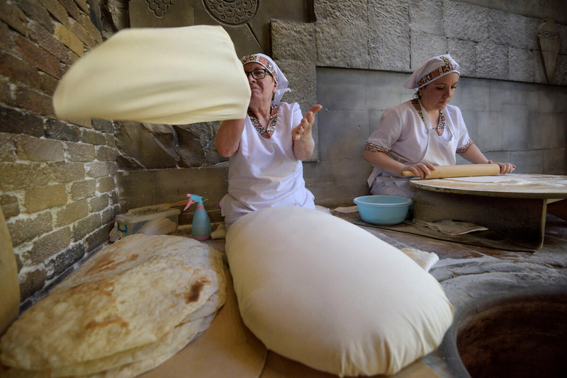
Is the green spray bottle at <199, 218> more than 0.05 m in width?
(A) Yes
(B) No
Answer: (A)
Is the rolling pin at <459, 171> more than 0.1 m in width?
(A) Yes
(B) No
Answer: (B)
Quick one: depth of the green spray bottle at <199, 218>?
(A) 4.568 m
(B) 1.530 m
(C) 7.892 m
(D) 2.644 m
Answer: (B)
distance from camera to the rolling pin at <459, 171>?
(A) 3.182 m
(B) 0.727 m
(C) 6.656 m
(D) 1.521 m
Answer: (D)
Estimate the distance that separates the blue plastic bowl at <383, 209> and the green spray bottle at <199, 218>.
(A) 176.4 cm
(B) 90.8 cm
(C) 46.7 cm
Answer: (B)
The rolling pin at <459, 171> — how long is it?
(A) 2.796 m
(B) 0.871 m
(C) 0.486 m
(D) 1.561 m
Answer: (C)
